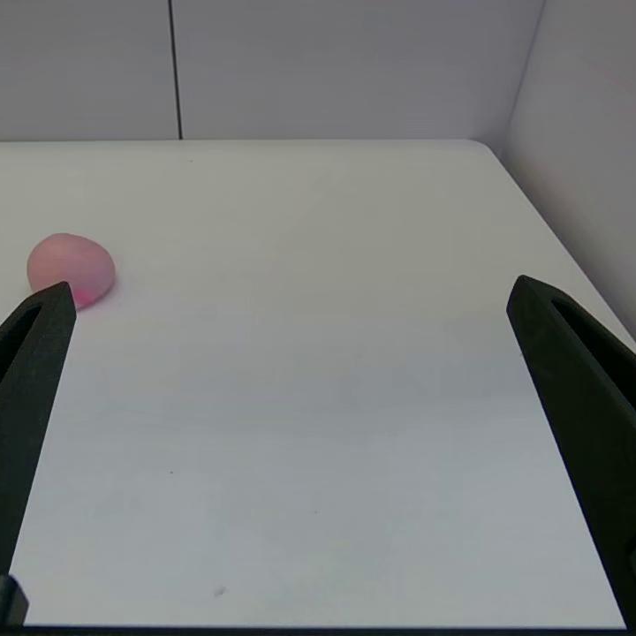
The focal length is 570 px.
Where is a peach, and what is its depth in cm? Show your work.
Position in the image: (71, 268)
Opposite edges: (31, 253), (113, 285)
Size in the image = √((113 − 31)² + (285 − 253)²) = 88 px
True size ≈ 6.2 cm
Depth = focal length × true size / size in the image = 570 × 6.2 / 88 = 40.2 cm
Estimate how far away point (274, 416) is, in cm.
35.0
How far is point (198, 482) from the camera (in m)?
0.314
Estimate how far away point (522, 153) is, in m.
0.637
